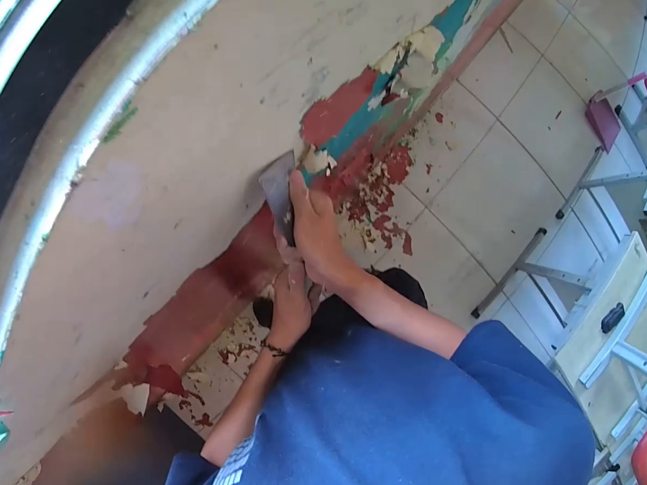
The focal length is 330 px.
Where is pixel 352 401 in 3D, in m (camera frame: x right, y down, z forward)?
(0.029, 0.134, 0.262)

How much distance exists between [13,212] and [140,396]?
0.60m

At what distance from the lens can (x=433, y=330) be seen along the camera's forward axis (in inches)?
15.37

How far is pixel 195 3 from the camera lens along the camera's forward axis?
4.27 inches

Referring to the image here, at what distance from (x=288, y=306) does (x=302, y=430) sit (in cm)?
17.5

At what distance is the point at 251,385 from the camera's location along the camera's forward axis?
1.357ft

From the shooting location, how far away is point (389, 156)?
1429 mm

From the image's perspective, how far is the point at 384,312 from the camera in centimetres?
38.6

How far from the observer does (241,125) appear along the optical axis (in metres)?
0.22

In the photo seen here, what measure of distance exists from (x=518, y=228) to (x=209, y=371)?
5.630 feet

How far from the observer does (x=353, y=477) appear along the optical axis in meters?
0.18

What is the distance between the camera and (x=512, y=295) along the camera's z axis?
1383mm

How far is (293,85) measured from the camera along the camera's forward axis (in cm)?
23.9

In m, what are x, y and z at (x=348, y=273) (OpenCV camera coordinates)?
(0.028, 0.035, 0.372)

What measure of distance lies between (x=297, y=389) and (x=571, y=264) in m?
1.58

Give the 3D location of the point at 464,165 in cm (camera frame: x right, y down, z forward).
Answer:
(67.7, -36.7, 145.5)
